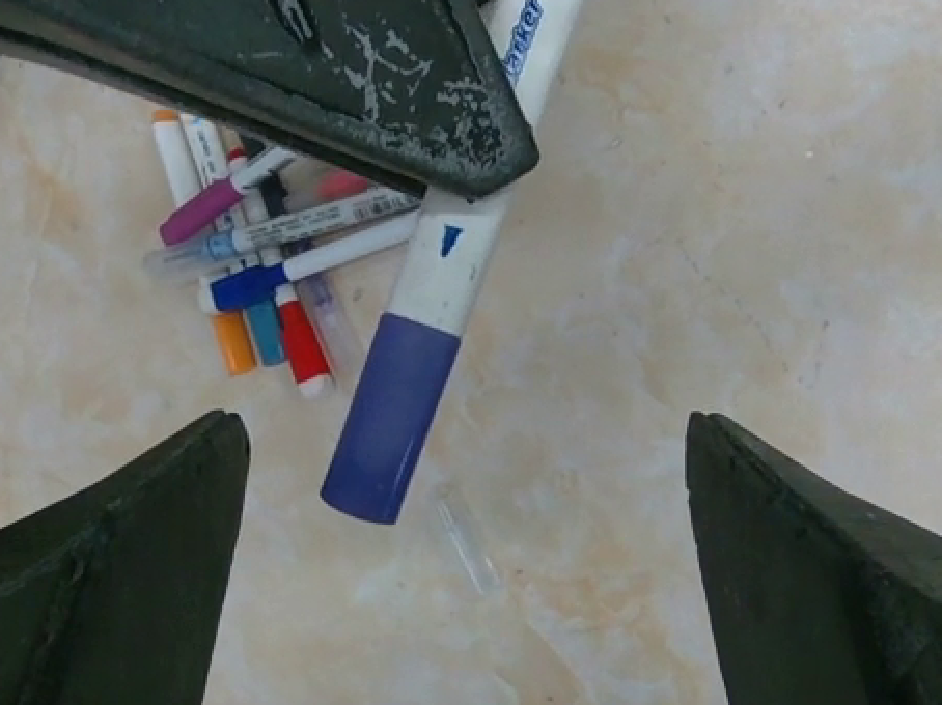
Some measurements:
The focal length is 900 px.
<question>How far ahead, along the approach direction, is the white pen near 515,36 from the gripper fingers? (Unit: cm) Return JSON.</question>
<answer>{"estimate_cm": 4.2}</answer>
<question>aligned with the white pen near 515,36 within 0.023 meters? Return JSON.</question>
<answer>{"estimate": false}</answer>
